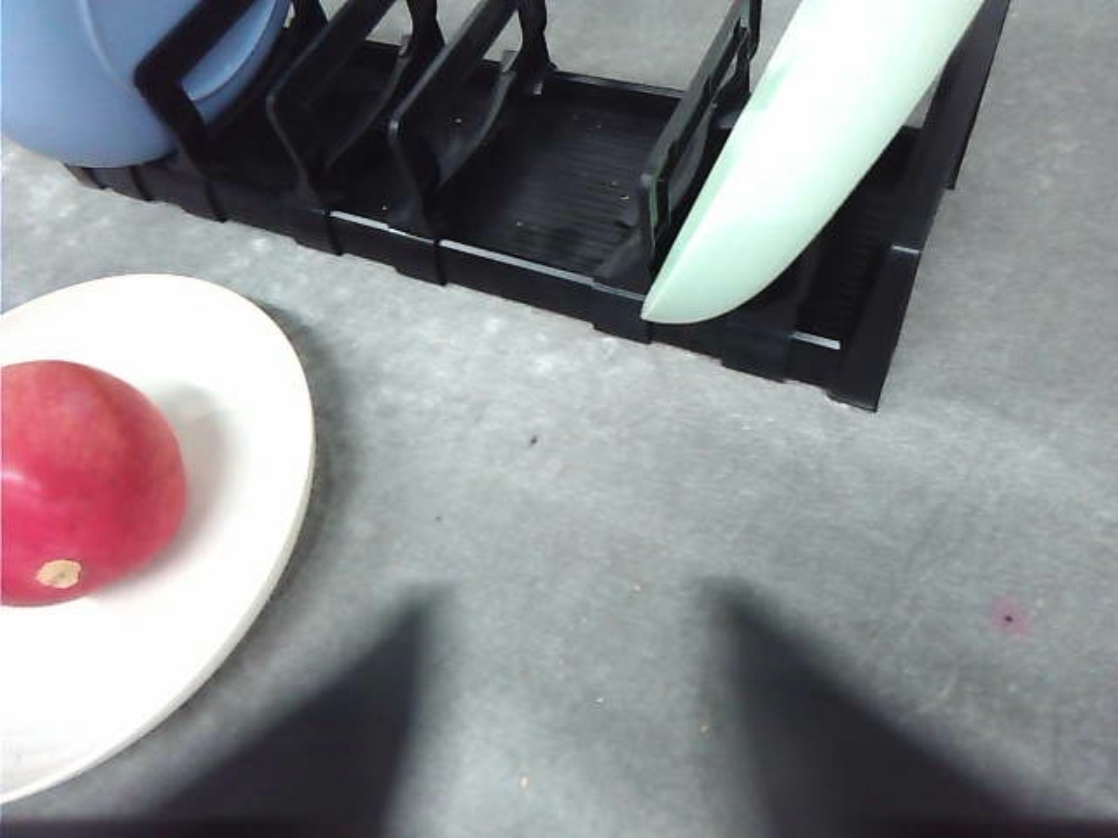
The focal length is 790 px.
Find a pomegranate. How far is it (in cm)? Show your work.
Pixel: (95, 479)
Endpoints: (92, 369), (92, 590)
Apparent size = 590 - 369 = 221 px
Real size ≈ 6.9 cm
Distance = focal length × real size / apparent size = 790 × 6.9 / 221 = 24.7 cm
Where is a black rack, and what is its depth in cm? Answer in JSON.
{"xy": [526, 182], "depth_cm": 34.0}
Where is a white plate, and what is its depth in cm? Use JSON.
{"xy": [98, 667], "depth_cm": 26.3}
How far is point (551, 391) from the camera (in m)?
0.293
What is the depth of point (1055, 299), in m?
0.276
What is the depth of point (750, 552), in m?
0.250
